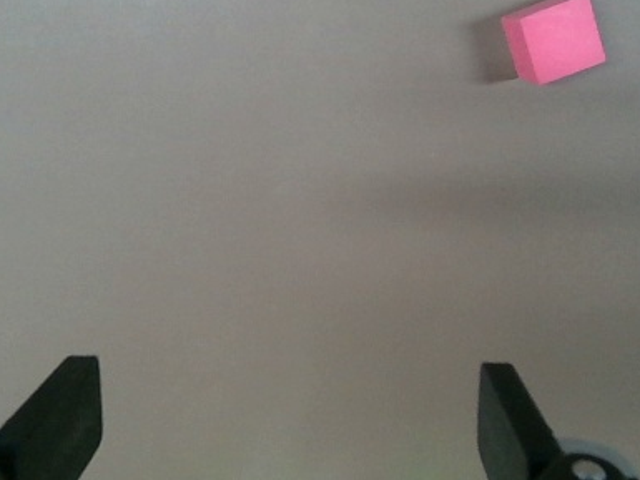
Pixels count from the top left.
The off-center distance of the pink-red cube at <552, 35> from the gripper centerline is 193 millimetres to the right.
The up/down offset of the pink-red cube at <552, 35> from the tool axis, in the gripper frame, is 128 millimetres up.
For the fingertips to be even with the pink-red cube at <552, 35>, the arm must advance 380 millimetres.
